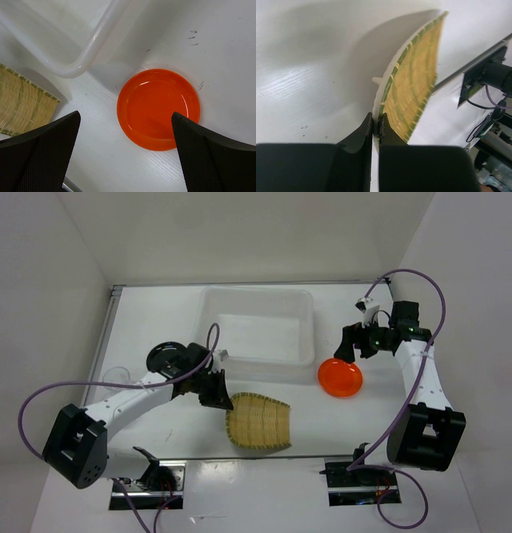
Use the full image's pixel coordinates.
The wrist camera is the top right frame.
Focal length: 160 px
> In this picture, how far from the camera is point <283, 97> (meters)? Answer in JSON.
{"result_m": 0.175}
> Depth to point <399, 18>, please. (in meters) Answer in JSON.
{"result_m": 0.213}
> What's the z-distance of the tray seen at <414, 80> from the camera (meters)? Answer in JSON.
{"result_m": 0.242}
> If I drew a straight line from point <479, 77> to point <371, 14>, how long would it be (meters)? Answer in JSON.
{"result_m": 0.371}
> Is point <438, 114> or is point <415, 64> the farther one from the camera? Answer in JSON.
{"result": "point <438, 114>"}
